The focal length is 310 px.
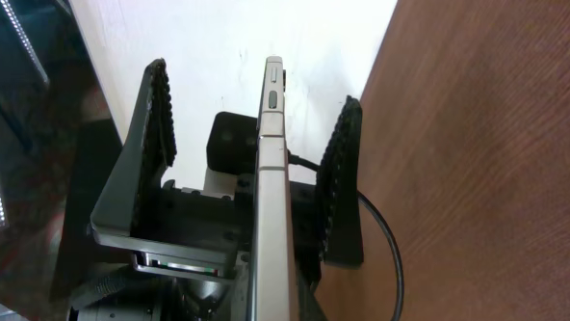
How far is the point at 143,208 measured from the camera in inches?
6.19

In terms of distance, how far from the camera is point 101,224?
0.143 metres

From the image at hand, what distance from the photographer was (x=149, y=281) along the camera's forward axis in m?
0.214

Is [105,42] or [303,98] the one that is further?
[303,98]

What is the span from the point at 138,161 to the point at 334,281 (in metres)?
0.670

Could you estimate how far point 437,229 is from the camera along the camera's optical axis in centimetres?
38.6

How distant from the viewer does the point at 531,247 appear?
277 mm

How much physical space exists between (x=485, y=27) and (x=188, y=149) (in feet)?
1.371

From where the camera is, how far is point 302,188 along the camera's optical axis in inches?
8.12

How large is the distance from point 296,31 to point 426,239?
0.316 metres

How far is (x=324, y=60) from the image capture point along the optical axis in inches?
17.63

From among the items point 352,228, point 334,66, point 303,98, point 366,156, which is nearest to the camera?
point 352,228

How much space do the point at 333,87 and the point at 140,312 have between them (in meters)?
0.396

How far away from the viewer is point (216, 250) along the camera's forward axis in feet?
0.504

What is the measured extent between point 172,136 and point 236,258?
78 mm

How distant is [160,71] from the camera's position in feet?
0.464

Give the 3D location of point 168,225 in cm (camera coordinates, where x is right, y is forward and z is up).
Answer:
(-6.0, 15.8, -3.3)

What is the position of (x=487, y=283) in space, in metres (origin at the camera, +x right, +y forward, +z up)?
(0.209, 0.324, -0.127)

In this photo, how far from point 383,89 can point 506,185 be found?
0.714ft

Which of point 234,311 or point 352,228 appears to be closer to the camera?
point 234,311

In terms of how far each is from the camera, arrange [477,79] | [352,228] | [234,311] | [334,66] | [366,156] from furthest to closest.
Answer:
[366,156]
[334,66]
[477,79]
[352,228]
[234,311]

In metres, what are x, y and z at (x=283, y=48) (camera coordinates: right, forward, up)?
(-0.002, 0.417, 0.148)
